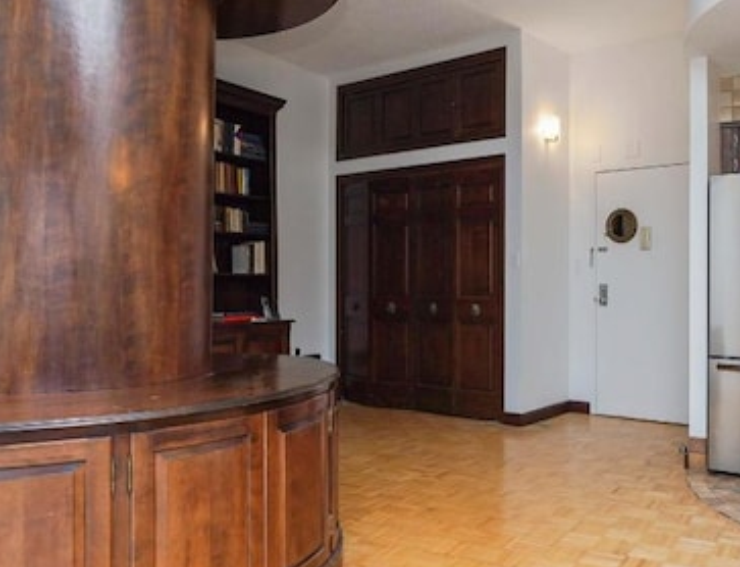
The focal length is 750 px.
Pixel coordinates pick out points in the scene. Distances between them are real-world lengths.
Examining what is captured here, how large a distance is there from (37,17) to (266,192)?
381cm

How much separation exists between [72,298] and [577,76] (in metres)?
5.13

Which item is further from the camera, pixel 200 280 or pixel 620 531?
pixel 620 531

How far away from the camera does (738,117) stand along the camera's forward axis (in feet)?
16.0

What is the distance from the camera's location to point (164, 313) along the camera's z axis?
2.63 meters

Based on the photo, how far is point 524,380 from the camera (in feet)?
19.1

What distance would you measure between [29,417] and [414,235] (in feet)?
15.4

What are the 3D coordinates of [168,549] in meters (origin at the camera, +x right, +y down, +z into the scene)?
(-0.57, 0.76, 2.20)

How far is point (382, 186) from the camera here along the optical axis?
6.76 metres

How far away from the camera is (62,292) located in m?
2.43

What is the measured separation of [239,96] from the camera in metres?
5.93

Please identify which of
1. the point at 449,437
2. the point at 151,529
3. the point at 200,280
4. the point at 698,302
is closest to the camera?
the point at 151,529

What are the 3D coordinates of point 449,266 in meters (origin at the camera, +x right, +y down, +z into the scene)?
(0.68, -0.15, 6.26)

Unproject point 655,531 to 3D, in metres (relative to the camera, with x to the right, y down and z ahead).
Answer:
(1.33, 1.15, 3.43)

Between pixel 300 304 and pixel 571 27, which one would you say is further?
pixel 300 304

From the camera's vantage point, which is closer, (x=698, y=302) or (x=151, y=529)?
(x=151, y=529)

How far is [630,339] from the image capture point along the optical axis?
6.06 metres

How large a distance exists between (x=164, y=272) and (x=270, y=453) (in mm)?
718

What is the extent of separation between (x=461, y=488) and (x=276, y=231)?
3023mm

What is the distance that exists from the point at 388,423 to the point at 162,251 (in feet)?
12.3

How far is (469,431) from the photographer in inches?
224

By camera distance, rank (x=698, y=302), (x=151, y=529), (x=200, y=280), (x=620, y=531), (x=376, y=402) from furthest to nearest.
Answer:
(x=376, y=402) > (x=698, y=302) > (x=620, y=531) > (x=200, y=280) > (x=151, y=529)

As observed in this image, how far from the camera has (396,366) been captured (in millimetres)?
6663
